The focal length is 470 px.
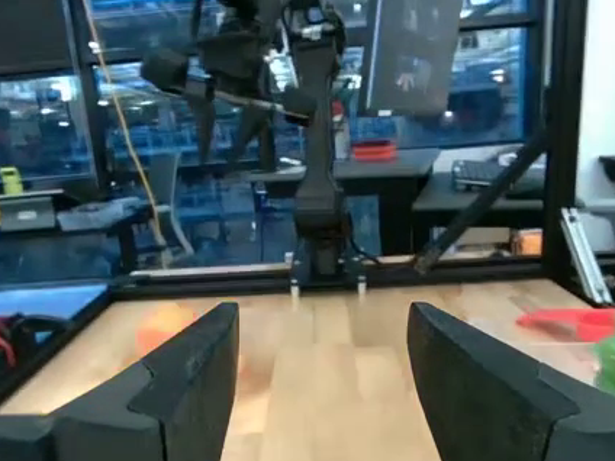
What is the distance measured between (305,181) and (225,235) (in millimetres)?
3019

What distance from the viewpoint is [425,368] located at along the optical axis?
0.095 metres

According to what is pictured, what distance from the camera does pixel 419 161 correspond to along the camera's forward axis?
1324mm

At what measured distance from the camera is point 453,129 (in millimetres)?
3616

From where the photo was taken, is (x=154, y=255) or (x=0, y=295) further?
(x=0, y=295)

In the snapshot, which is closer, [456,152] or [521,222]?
[521,222]

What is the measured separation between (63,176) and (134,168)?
55.3 centimetres

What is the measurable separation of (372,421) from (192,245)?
3.384 metres

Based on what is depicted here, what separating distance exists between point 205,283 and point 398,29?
2.358 ft

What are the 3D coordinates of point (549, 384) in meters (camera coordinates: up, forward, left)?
(-0.022, 0.069, -0.035)

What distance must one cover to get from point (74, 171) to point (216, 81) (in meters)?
3.455

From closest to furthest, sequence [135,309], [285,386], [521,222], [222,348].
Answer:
1. [222,348]
2. [285,386]
3. [135,309]
4. [521,222]

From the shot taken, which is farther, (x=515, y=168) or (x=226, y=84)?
(x=515, y=168)

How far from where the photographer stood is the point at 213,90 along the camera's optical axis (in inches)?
19.64

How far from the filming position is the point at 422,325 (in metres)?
0.097

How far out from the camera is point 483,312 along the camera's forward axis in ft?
2.149

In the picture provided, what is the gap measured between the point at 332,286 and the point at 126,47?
324.5cm

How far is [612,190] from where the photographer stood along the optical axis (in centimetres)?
336.3

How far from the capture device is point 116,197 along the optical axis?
225.8 centimetres

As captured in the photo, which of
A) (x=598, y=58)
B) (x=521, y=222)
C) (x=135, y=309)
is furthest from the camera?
(x=598, y=58)

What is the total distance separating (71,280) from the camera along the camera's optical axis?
340.1cm

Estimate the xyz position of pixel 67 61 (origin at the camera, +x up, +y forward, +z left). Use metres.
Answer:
(1.186, 3.195, 1.688)

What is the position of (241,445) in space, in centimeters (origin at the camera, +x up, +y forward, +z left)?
(-18.8, 40.4, 5.8)
